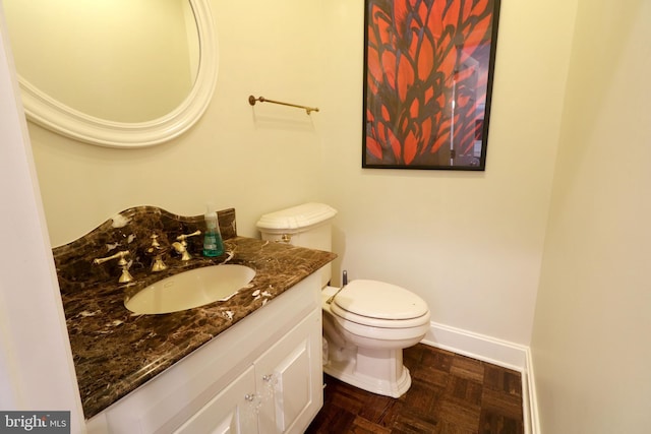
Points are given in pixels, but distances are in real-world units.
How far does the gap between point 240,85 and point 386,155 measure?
90 centimetres

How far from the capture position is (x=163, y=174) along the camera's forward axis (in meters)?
1.10

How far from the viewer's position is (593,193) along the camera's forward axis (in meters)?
0.82

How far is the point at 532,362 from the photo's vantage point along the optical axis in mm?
1516

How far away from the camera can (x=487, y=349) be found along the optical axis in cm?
173

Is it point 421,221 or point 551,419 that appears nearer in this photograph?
point 551,419

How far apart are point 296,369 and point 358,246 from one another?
109cm

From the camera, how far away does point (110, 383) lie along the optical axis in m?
0.52

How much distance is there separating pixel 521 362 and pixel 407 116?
1.51m

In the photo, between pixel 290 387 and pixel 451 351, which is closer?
pixel 290 387

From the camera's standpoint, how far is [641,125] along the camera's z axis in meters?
0.57

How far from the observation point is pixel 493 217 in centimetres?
160

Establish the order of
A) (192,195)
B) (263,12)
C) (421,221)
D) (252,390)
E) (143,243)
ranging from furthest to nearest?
(421,221) → (263,12) → (192,195) → (143,243) → (252,390)

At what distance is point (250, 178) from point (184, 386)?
100 cm

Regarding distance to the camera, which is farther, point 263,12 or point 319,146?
point 319,146

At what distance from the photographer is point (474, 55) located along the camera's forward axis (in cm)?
150

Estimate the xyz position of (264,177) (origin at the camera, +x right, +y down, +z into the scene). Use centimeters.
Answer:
(-32, -21, 157)

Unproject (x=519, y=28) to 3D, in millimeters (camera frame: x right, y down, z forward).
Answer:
(912, -886, 1403)

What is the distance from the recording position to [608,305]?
633mm

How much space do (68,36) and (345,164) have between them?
1.42 metres

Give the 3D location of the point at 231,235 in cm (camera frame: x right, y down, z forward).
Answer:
(-43, 8, 136)

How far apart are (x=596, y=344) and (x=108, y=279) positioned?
1330 millimetres

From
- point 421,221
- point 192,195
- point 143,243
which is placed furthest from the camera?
point 421,221
